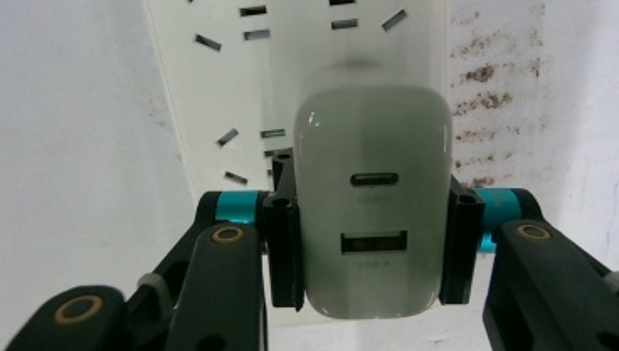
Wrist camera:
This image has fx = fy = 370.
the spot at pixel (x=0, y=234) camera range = 16.1cm
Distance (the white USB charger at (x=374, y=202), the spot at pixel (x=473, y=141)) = 8.8cm
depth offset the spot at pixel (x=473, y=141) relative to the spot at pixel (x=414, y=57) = 3.8cm
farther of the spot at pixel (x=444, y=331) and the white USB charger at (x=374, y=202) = the spot at pixel (x=444, y=331)
